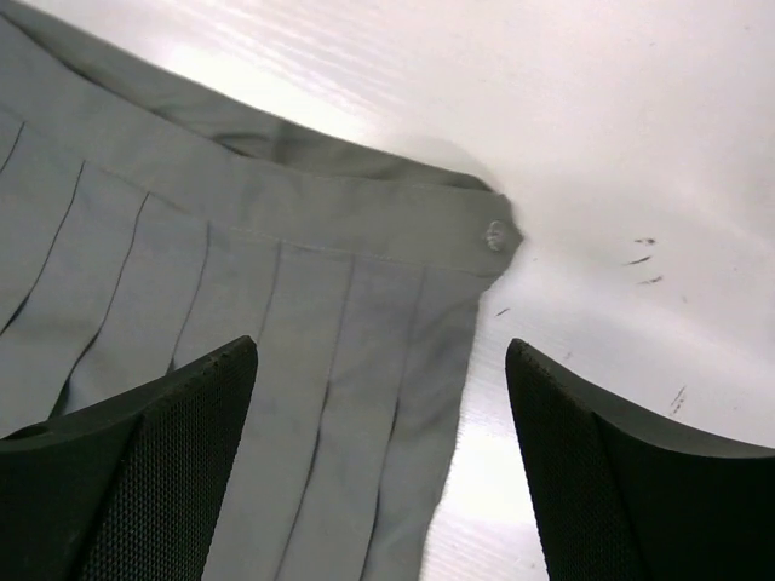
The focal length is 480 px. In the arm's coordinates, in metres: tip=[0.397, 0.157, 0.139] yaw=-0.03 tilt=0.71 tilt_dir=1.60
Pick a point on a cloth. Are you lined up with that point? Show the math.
Cloth: at (178, 220)
Spot straight below the gripper: (399, 286)
Gap right in the image ≈ -0.121 m
Gap up in the image ≈ 0.036 m
Image right, in the arm's axes = (cos(yaw), sin(yaw)) = (cos(-0.03), sin(-0.03)) = (1.000, -0.030)
Image up, in the arm's axes = (-sin(yaw), cos(yaw)) = (0.030, 1.000)
Move = gap right · image right + gap up · image up = -0.121 · (1.000, -0.030) + 0.036 · (0.030, 1.000) = (-0.120, 0.040) m
Goal = tip + move = (0.397, 0.157) + (-0.120, 0.040) = (0.277, 0.197) m
Length of the move = √((-0.120)² + 0.040²) = 0.126 m
Lined up (within 0.02 m)? 0.126 ≥ 0.02, so no
